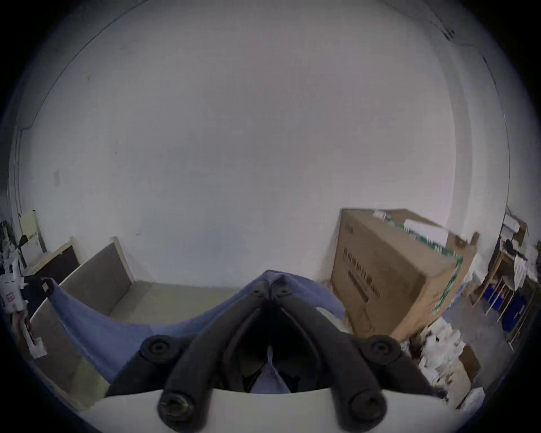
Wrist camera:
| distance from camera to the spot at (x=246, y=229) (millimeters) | 837 |
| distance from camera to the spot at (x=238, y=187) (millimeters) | 760 |
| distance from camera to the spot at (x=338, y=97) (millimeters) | 620 |
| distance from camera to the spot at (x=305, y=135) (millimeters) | 692 |
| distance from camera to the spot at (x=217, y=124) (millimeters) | 650 |
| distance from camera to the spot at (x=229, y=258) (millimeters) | 889 |
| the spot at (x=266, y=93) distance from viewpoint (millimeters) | 611 |
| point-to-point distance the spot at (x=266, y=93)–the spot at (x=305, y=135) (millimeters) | 279 |
